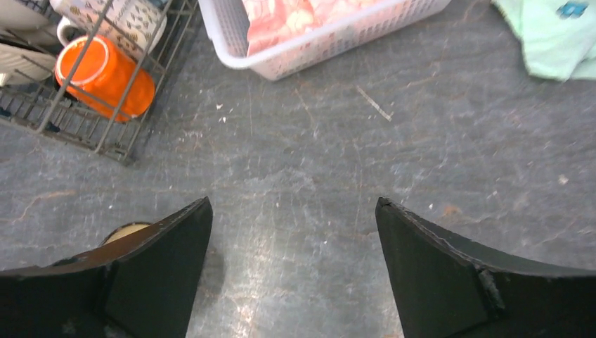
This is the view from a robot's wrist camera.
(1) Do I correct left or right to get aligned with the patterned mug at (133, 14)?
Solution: Left.
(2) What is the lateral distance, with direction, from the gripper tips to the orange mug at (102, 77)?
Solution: Left 23.7 cm.
